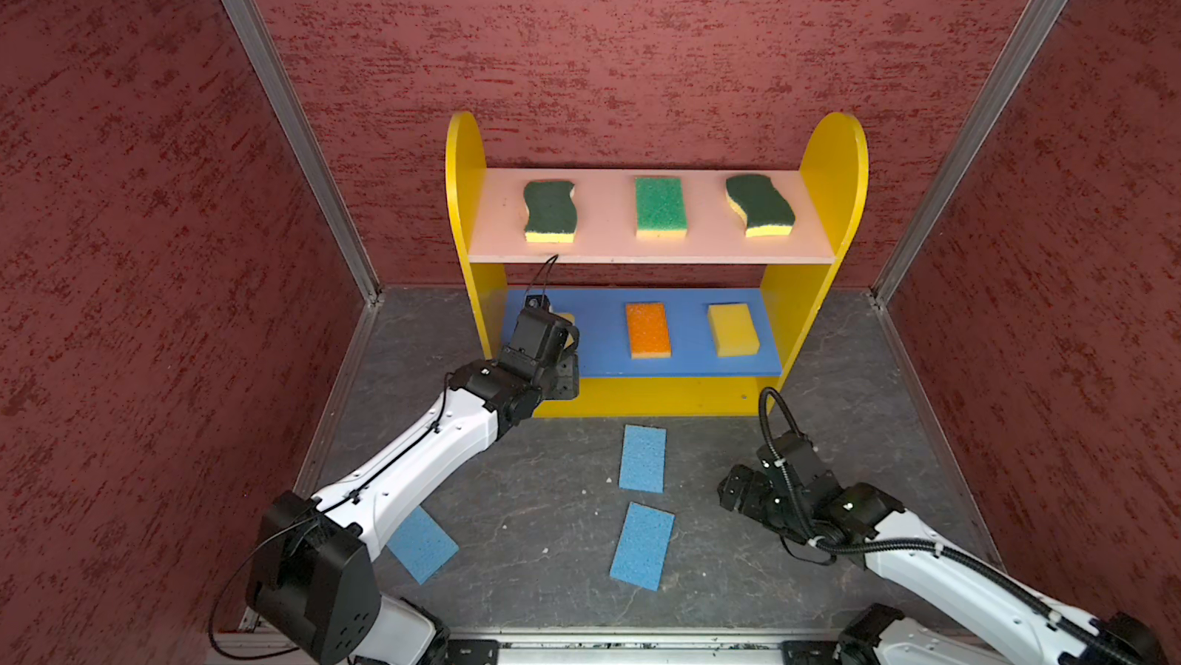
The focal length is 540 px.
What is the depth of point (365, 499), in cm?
45.5
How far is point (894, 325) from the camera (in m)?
1.234
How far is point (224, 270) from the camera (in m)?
0.797
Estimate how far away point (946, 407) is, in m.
1.055
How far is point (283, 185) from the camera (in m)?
0.944
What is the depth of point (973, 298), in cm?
97.5
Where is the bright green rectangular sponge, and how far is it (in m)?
(661, 213), 0.732 m
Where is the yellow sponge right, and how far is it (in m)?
(735, 333), 0.941 m
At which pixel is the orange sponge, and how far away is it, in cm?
(648, 326), 95.9 cm
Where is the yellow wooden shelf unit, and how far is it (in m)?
(464, 147), 0.652 m
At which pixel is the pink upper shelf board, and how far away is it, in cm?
(605, 201), 77.7 cm
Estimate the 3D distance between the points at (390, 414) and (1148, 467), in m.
1.147
